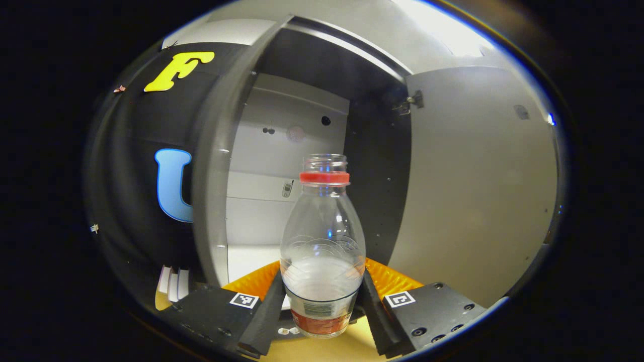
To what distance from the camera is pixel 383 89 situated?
383 mm

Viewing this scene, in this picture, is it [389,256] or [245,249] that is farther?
[245,249]

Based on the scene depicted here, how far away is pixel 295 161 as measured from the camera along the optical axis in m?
0.479

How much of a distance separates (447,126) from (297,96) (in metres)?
0.446

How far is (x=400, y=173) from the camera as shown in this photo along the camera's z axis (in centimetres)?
33.5

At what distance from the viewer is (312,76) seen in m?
0.398

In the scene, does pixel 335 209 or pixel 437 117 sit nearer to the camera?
pixel 335 209

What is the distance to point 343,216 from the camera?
0.305ft

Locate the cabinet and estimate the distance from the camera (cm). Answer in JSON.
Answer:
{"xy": [282, 166], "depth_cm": 46.1}

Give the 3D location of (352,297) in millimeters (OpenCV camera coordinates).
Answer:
(23, 96, 89)

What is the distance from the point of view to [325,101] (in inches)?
19.92

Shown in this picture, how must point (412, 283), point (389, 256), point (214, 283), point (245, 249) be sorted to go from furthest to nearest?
point (245, 249)
point (389, 256)
point (214, 283)
point (412, 283)

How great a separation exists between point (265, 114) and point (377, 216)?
452mm

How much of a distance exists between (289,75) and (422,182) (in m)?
0.516

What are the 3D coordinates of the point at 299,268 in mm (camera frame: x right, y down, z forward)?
(-14, 61, 88)

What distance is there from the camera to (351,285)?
88 millimetres

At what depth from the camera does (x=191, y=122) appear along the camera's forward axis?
1.098ft

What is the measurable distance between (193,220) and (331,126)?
51.6cm
